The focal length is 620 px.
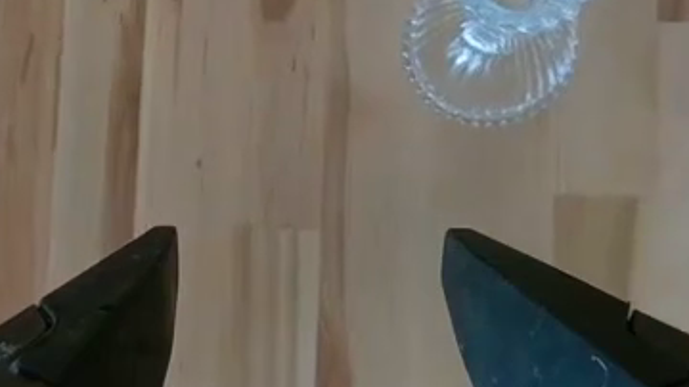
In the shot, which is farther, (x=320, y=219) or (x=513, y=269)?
(x=320, y=219)

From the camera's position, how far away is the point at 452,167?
0.270 metres

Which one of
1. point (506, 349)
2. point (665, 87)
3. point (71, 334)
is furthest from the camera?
point (665, 87)

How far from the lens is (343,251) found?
273mm

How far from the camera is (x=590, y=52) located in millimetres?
266

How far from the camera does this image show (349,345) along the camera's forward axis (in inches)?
10.70

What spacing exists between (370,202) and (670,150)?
0.390ft

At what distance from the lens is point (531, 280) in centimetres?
8.8

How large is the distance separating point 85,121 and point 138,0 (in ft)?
0.212

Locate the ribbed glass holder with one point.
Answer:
(502,12)

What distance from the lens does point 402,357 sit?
10.60 inches

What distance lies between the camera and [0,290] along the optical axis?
0.289 metres

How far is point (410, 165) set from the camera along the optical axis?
272 mm

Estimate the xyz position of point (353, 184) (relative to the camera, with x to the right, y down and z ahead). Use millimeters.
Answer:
(3, -4, 274)

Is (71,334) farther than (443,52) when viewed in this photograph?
No

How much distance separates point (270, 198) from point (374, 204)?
4.6 centimetres

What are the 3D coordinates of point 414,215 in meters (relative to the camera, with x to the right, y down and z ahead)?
(0.028, 0.009, 0.271)

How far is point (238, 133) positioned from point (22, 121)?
4.47 inches
